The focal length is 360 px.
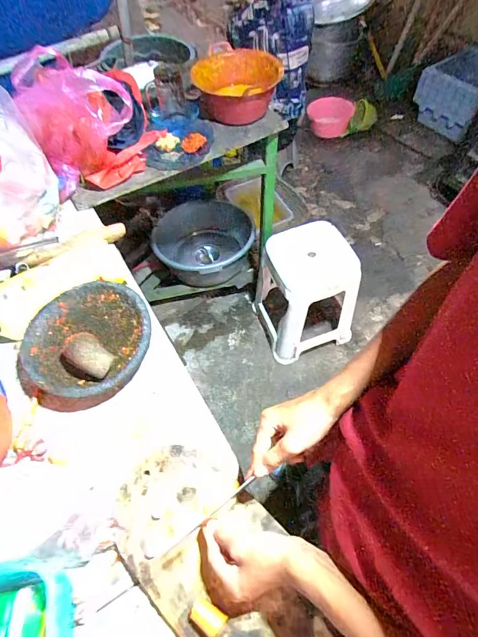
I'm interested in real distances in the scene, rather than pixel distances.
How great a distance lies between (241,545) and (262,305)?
4.032 ft

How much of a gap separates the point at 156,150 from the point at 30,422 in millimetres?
689

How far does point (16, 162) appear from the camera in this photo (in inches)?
26.73

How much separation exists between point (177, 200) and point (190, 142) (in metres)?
1.070

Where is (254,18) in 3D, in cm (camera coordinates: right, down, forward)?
(7.4, -147.4, 177.2)

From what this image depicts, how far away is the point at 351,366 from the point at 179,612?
0.366 metres

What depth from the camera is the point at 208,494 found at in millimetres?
504

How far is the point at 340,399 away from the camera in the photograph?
0.409 meters

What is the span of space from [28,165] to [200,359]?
1025mm

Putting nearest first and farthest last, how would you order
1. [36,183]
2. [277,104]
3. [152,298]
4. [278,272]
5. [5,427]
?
1. [5,427]
2. [36,183]
3. [278,272]
4. [152,298]
5. [277,104]

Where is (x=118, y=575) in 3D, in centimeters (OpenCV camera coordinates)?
(-16.2, 34.4, 48.3)

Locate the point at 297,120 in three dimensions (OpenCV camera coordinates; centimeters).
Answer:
(33.0, -112.5, 204.8)

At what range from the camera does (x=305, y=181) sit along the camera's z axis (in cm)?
223.1

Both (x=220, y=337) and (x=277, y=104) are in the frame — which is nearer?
(x=220, y=337)

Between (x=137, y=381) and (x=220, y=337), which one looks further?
(x=220, y=337)

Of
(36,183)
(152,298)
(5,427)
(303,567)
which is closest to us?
(303,567)

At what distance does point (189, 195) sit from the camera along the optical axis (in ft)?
6.504

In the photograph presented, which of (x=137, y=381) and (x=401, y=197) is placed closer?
(x=137, y=381)

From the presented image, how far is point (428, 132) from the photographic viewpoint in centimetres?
223.6

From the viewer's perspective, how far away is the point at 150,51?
2.092m

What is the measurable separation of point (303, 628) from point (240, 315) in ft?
4.327

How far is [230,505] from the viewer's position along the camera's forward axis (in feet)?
1.619

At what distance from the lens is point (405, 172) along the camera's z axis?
7.012ft
